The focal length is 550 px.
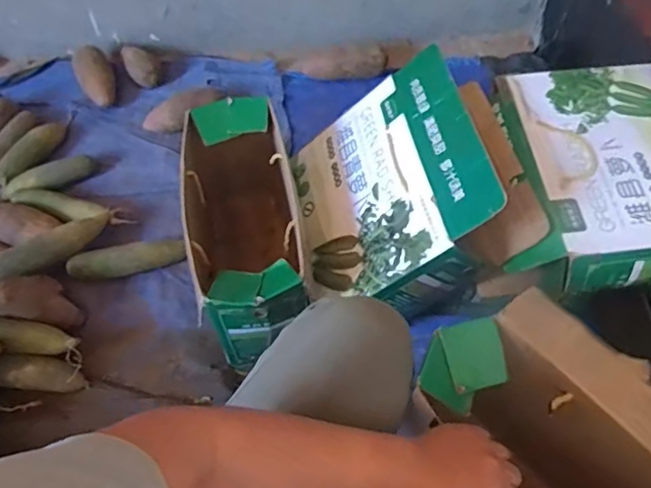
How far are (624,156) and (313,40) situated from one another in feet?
2.493

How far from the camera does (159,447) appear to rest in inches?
12.71

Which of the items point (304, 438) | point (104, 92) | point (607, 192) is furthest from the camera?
point (104, 92)

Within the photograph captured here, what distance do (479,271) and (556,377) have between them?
28.5 cm

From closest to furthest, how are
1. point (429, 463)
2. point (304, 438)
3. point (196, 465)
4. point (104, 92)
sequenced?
1. point (196, 465)
2. point (304, 438)
3. point (429, 463)
4. point (104, 92)

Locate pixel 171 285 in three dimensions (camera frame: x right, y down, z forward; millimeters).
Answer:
(-272, 74, 971)

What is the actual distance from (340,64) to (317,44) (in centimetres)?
14.5

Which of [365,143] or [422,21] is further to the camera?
[422,21]

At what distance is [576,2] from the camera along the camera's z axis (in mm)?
1172

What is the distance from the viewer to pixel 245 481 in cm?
38.5

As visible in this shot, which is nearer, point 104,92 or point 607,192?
point 607,192

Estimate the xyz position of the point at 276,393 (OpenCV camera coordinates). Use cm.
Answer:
(-4.6, 13.9, 50.9)

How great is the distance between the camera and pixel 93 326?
3.047 ft

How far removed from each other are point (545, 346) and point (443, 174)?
11.09 inches

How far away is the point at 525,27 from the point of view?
133.2cm

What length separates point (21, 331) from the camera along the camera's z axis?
2.632ft

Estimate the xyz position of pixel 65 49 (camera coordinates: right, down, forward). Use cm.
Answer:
(-57.8, -43.2, 123.3)

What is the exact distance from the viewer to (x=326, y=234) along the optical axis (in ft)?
2.903

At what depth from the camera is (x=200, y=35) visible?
1.286 m

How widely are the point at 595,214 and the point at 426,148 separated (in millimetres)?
257

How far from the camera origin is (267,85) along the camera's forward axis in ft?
4.109

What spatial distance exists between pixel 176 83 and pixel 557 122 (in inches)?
31.81
